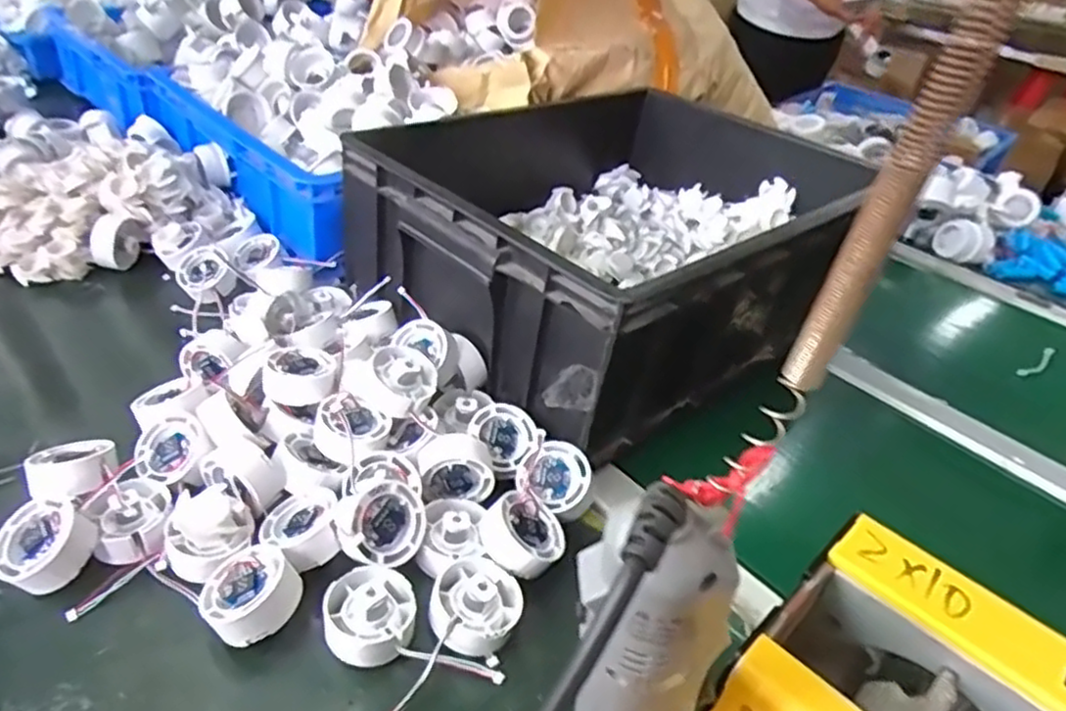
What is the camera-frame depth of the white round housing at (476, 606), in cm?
43.7
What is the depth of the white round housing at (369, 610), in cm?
43.2
